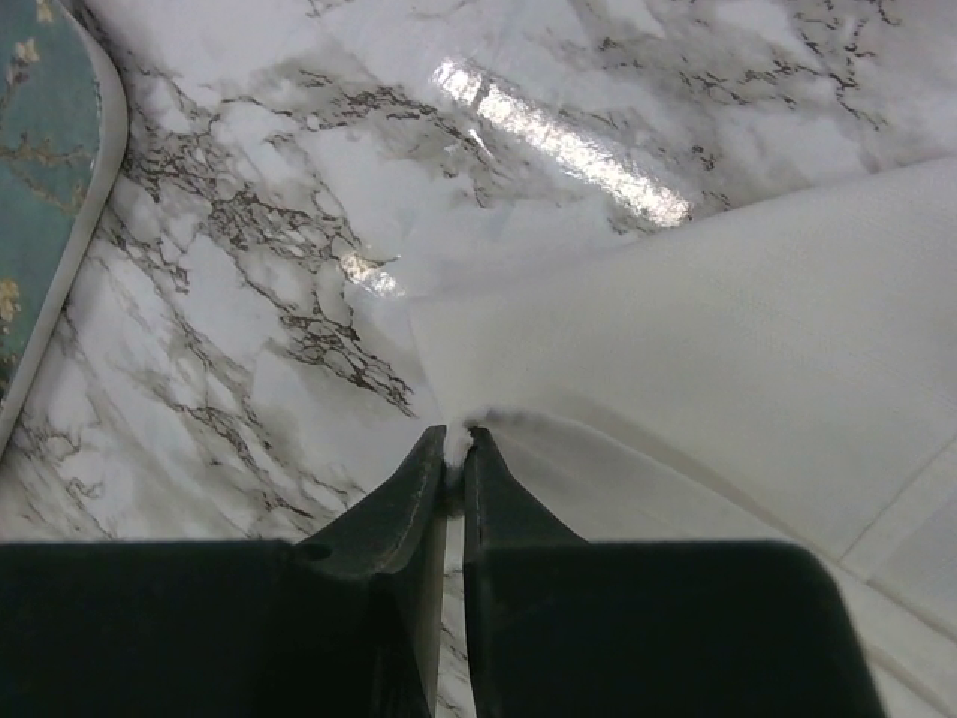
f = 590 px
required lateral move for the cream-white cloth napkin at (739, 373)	Right.
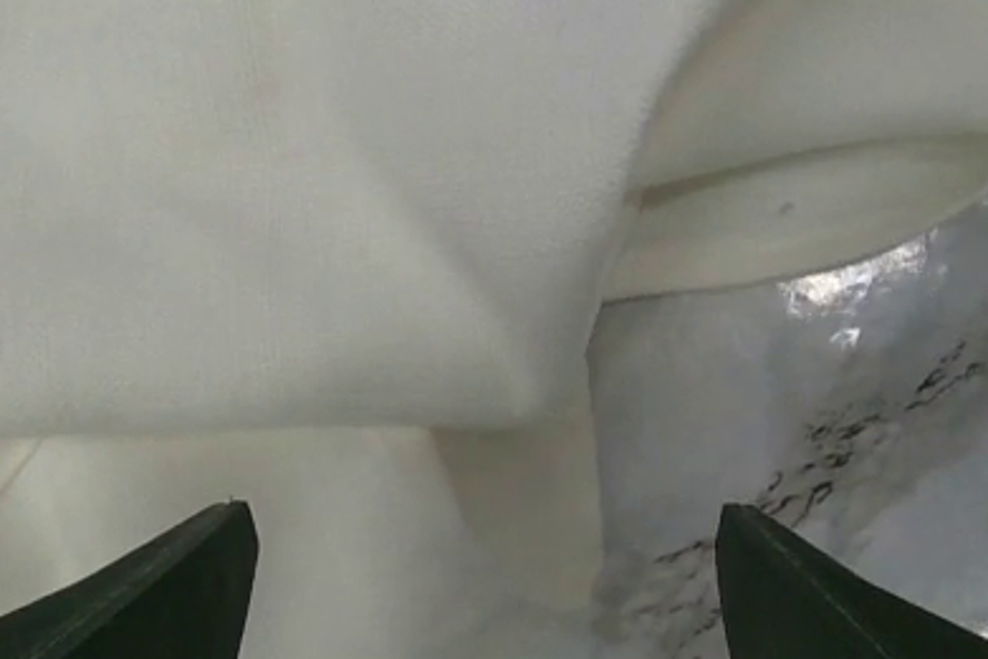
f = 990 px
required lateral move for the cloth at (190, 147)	Left.
